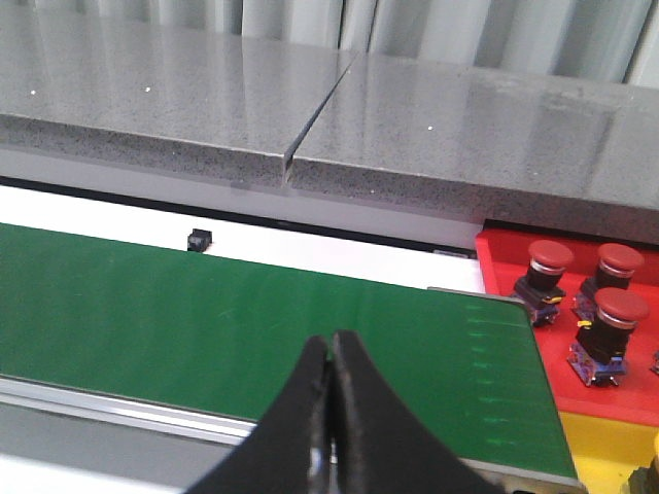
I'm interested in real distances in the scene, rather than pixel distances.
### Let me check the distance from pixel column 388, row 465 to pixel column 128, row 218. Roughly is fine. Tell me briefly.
roughly 573 millimetres

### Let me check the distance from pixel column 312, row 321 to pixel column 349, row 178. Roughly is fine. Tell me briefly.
roughly 226 millimetres

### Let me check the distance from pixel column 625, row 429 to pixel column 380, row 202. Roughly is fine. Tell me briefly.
roughly 300 millimetres

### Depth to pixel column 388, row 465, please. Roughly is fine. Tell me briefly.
The camera is 66 millimetres from pixel column 388, row 465.

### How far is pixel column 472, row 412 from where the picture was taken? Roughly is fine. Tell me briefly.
About 297 millimetres from the camera.

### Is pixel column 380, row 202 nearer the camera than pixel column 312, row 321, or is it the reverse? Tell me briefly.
pixel column 312, row 321

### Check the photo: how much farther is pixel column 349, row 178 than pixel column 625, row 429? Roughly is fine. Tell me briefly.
Around 191 millimetres, I think.

